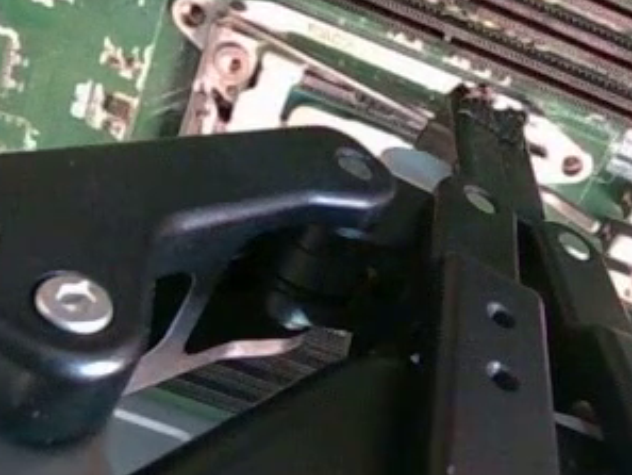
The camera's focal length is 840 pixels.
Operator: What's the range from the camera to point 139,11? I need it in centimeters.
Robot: 19.2
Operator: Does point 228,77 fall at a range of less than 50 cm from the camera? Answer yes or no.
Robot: yes
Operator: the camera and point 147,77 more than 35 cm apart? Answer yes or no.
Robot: no
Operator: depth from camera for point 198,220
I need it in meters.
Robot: 0.093
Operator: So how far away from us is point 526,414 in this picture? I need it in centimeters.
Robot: 7.9
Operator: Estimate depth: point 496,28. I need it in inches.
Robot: 7.1
